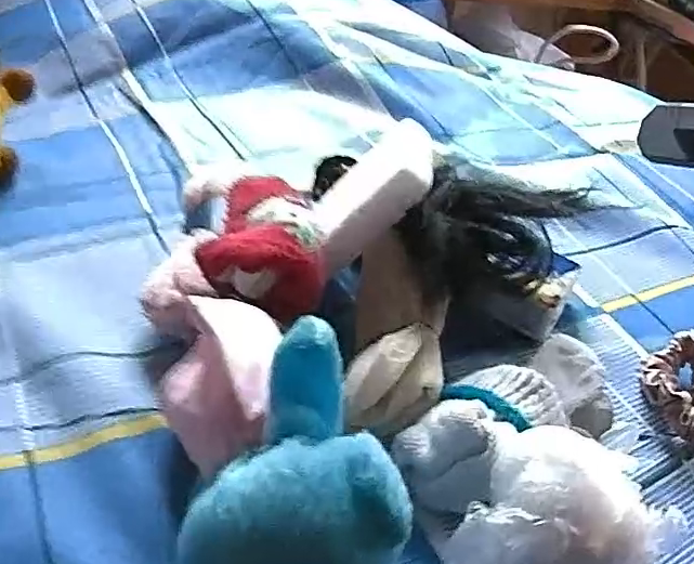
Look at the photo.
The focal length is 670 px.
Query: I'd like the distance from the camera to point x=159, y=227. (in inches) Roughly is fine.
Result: 14 in
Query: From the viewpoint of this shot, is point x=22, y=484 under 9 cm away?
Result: No
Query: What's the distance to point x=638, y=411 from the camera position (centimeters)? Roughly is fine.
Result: 30 cm
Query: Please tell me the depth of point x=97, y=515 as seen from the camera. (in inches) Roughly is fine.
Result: 9 in
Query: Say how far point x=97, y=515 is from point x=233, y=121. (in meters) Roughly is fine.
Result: 0.34 m
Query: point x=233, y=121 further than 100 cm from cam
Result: No
